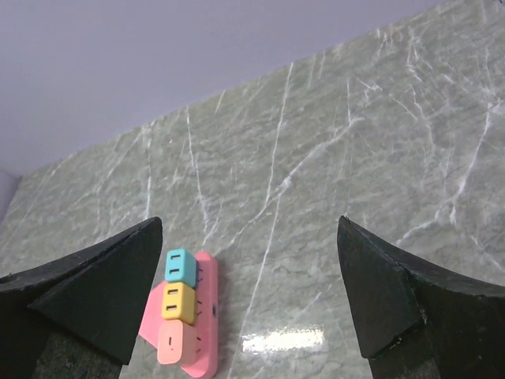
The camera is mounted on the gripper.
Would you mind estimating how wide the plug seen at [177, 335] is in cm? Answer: 4.2 cm
